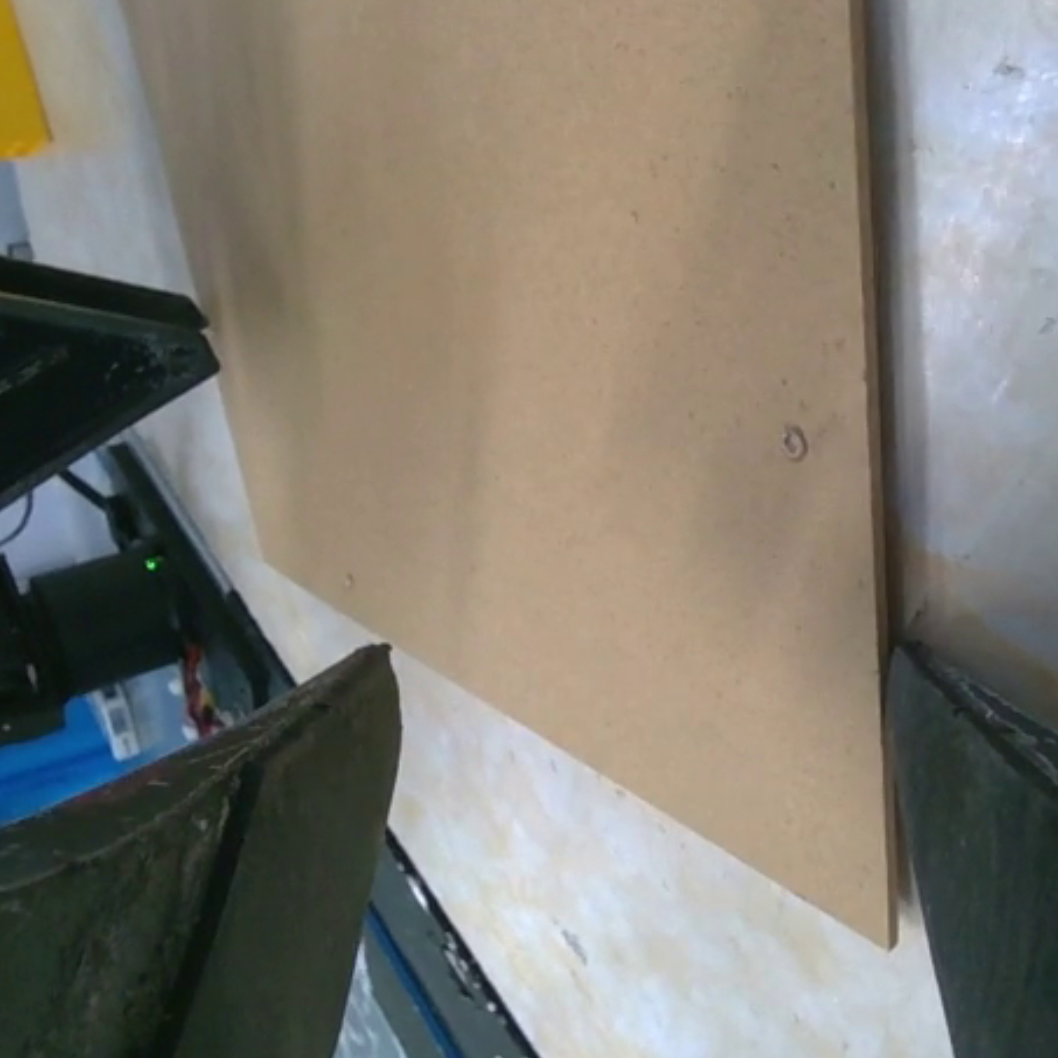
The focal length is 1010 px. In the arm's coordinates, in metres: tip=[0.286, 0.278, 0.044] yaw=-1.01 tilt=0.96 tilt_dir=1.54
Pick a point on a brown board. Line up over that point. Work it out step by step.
Brown board: pixel (514, 159)
Spot straight below the gripper: (774, 611)
Gap right in the picture ≈ -0.069 m
Gap up in the picture ≈ 0.067 m
Picture right, in the arm's axes = (cos(yaw), sin(yaw)) = (cos(-1.01), sin(-1.01)) = (0.532, -0.847)
Picture up, in the arm's axes = (-sin(yaw), cos(yaw)) = (0.847, 0.532)
Move = gap right · picture right + gap up · picture up = -0.069 · (0.532, -0.847) + 0.067 · (0.847, 0.532) = (0.020, 0.094) m
Target = tip + move = (0.286, 0.278) + (0.020, 0.094) = (0.306, 0.372) m
Distance to move = √(0.020² + 0.094²) = 0.096 m
Lined up before the move (within 0.02 m)? 0.096 ≥ 0.02, so no
